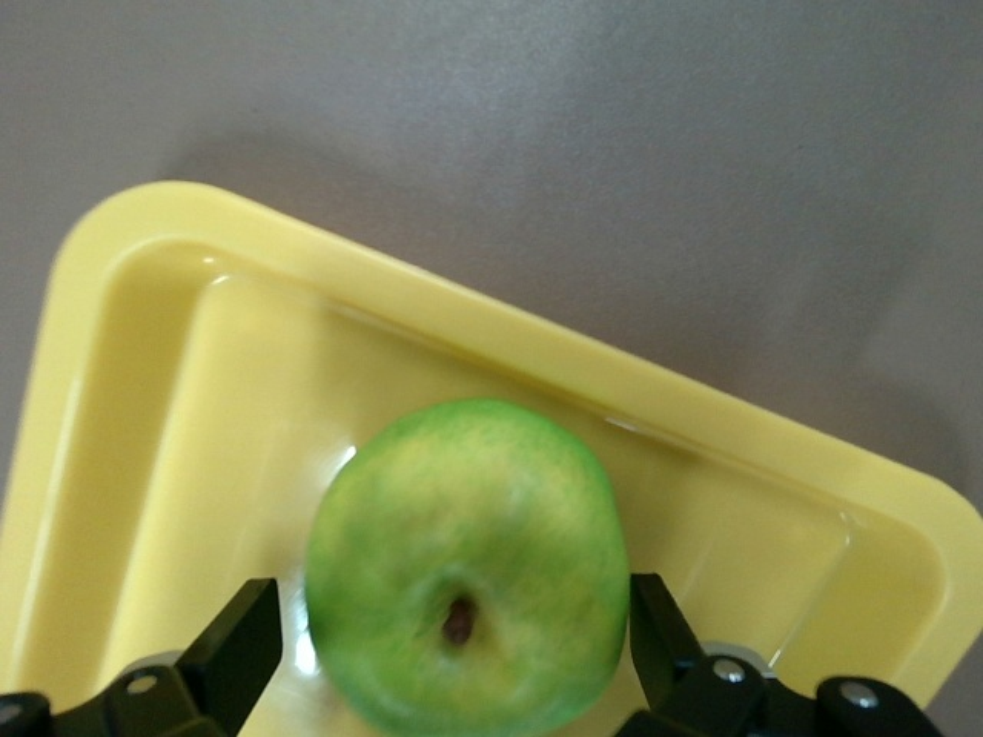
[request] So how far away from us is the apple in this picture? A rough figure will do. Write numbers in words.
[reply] twelve centimetres
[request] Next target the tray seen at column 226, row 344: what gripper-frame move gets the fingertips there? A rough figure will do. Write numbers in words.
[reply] seven centimetres to the left / seven centimetres up / two centimetres forward
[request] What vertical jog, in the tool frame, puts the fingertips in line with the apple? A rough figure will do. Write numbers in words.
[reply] two centimetres up
